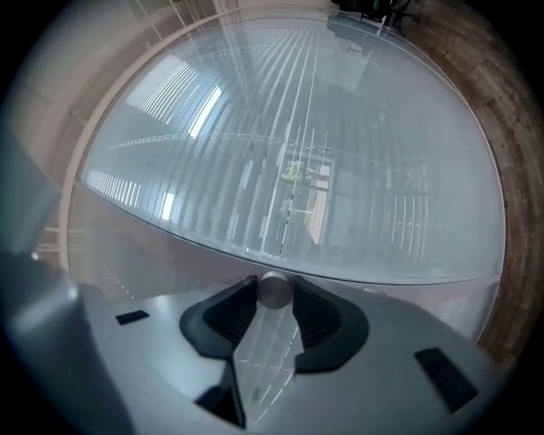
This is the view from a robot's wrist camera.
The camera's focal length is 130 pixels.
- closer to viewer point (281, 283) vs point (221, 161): point (281, 283)
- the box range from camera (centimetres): Not in view
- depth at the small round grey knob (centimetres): 10.3
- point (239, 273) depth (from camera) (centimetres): 12.4
